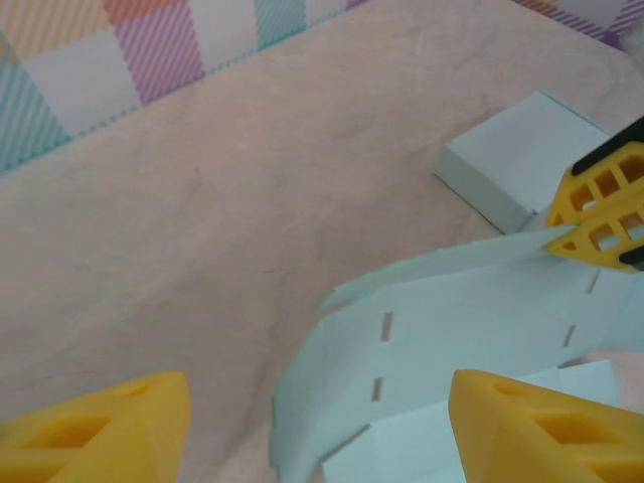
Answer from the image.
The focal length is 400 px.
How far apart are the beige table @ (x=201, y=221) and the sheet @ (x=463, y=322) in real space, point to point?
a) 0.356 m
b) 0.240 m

b

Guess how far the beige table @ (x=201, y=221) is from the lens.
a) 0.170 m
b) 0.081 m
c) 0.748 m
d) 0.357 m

d

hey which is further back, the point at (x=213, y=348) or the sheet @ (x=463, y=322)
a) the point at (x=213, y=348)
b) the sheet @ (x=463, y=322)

a

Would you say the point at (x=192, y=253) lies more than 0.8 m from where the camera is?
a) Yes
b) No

b

